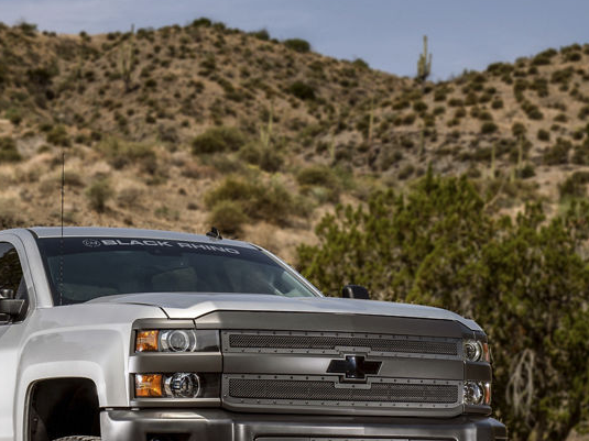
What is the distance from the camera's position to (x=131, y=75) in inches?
2970

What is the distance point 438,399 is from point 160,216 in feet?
111

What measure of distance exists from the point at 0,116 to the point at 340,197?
56.6 ft

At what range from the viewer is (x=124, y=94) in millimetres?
73265

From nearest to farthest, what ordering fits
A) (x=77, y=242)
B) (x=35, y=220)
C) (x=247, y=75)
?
(x=77, y=242)
(x=35, y=220)
(x=247, y=75)

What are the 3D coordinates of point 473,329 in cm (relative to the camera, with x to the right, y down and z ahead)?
(101, 62, 846)

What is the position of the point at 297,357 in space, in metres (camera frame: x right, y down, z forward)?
(0.02, 0.70, 7.56)

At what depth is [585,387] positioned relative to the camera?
79.0ft

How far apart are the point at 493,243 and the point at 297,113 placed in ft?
158

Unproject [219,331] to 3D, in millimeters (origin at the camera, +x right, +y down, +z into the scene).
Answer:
(-376, 560, 7412)

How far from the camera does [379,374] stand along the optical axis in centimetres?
784

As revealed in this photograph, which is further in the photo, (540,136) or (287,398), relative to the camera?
(540,136)

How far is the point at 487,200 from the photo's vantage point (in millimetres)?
29468

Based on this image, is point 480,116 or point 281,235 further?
point 480,116

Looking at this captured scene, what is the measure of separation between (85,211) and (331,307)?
1301 inches

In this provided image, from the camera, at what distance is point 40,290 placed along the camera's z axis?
27.8 ft

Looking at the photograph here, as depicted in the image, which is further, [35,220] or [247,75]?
[247,75]

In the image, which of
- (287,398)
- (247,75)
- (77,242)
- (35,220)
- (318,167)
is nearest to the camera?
(287,398)

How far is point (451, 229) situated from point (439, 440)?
18189 millimetres

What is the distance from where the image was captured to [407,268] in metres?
25.7

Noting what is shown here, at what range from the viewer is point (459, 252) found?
25.5m

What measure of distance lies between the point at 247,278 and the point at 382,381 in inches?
66.9

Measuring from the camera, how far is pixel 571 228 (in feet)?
91.8
